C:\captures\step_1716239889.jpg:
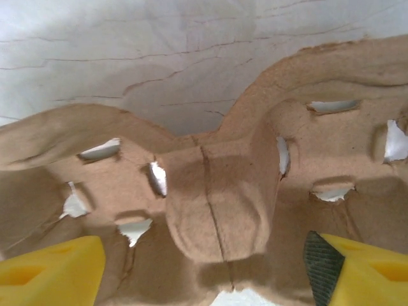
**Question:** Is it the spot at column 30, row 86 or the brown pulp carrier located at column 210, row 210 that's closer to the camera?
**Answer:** the brown pulp carrier located at column 210, row 210

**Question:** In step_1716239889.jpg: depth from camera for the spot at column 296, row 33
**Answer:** 96 millimeters

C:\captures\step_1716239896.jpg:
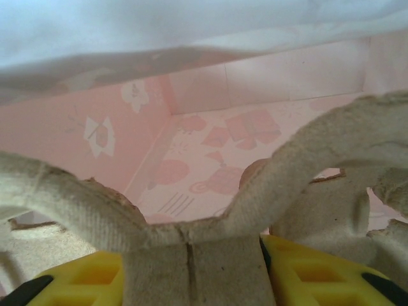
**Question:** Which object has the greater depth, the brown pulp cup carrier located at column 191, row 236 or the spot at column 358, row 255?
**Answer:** the spot at column 358, row 255

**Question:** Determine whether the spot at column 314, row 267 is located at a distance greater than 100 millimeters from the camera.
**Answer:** no

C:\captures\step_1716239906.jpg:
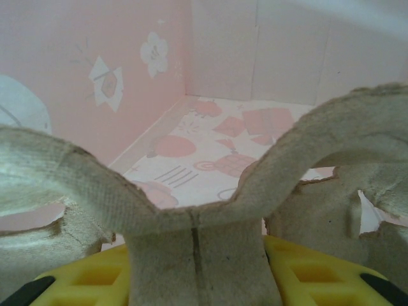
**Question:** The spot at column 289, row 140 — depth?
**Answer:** 61 millimeters

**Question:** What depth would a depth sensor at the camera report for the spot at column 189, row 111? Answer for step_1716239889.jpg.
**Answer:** 112 millimeters

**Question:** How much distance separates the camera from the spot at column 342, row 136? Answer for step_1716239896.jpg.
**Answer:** 65 millimeters

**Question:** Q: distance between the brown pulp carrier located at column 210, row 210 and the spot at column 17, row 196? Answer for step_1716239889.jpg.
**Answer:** 90 millimeters

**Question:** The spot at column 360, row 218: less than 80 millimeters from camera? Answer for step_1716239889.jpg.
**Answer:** no

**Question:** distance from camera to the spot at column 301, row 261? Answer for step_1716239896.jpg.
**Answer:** 70 millimeters

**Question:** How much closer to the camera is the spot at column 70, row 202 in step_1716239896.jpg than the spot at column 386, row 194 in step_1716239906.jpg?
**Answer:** 21 millimeters

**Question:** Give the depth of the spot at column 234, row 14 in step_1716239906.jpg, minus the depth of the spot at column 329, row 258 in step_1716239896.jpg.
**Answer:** 172 millimeters

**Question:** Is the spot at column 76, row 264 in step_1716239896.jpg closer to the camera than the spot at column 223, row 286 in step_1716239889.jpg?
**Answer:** yes

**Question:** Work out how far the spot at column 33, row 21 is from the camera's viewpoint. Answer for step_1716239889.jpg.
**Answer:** 99 millimeters

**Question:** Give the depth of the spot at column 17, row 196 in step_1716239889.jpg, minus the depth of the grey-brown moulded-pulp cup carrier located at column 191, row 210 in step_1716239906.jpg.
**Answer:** 54 millimeters

